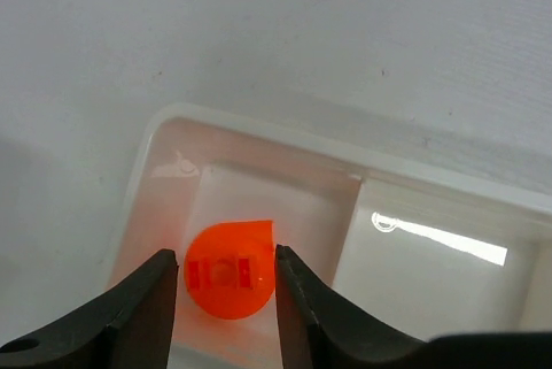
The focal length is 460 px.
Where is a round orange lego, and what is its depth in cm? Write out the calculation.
Position in the image: (230, 259)
Endpoints: (227, 222), (230, 318)
Span in the image = √((230 - 227)² + (318 - 222)²) = 96 px
Actual span ≈ 4.8 cm
Distance from the camera = focal length · actual span / span in the image = 460 · 4.8 / 96 = 23.0 cm
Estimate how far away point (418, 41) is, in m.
0.231
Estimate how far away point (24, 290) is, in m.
0.255
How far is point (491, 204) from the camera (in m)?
0.167
